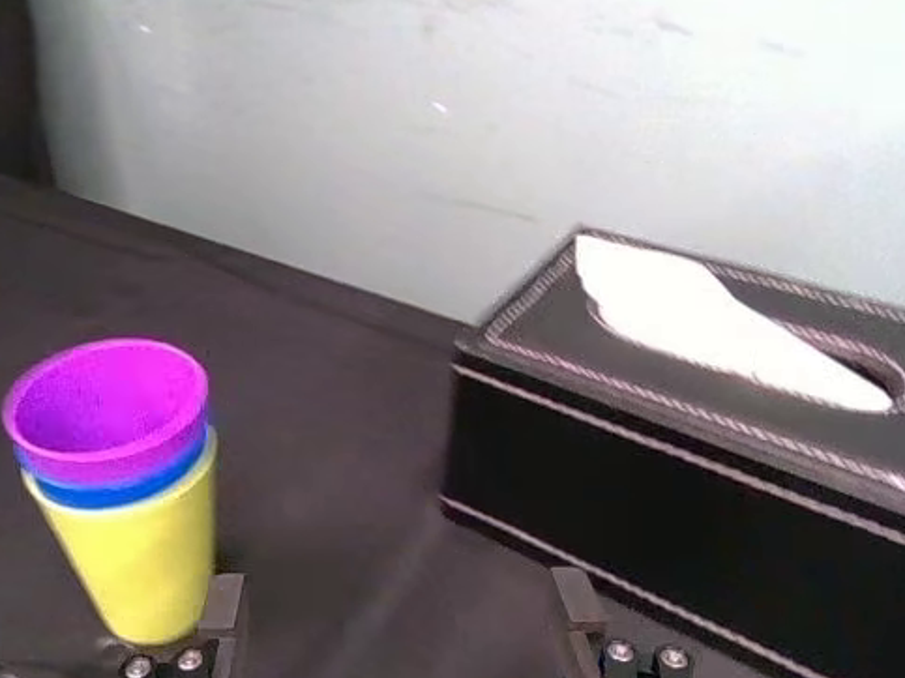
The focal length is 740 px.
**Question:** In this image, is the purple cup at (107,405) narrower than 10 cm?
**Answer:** yes

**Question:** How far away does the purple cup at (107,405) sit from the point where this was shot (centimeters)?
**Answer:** 27.1 cm

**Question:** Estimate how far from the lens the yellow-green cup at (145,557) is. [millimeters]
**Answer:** 249 mm

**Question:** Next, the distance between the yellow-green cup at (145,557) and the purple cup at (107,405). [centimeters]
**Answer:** 5.8 cm

